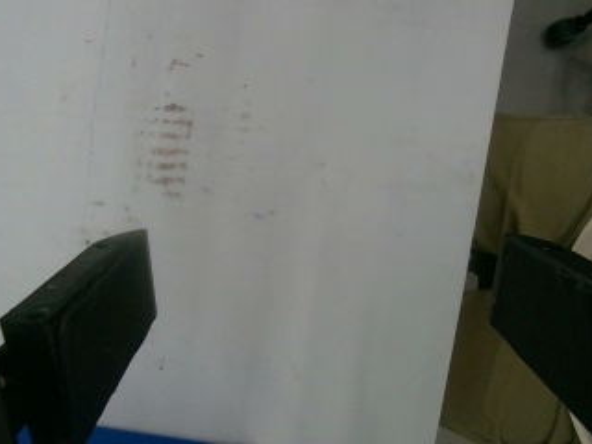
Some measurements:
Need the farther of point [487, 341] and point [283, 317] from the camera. point [487, 341]
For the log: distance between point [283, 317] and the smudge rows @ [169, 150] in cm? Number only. 15.6
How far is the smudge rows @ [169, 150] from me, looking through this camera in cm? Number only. 30.4
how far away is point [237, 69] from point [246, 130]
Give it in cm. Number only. 4.7
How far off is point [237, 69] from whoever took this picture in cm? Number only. 30.1
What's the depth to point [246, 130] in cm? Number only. 30.3
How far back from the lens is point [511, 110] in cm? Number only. 91.8
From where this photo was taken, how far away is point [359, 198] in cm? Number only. 30.6
